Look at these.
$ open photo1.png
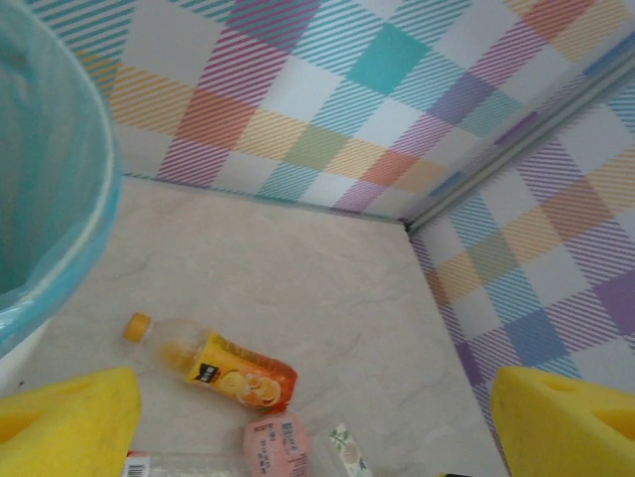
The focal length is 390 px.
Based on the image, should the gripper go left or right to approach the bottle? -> left
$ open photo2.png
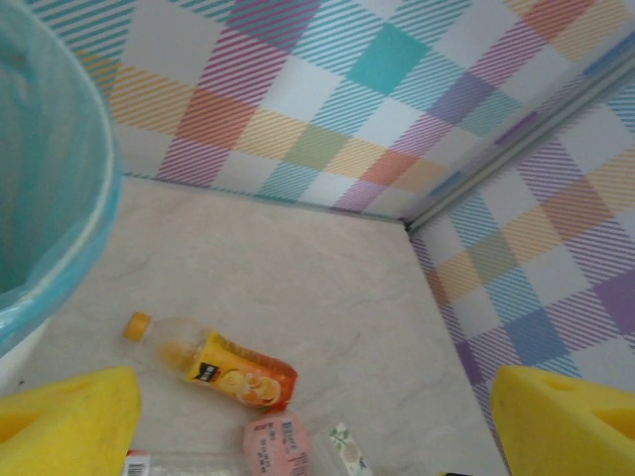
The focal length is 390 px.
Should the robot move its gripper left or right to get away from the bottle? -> right
